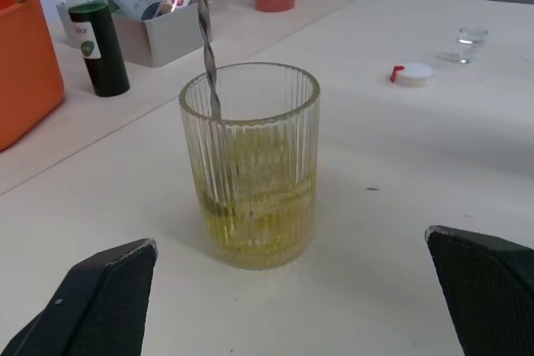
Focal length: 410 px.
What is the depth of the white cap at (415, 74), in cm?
37.8
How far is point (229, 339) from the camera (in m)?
0.197
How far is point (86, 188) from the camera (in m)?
0.306
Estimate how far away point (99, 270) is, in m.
0.073
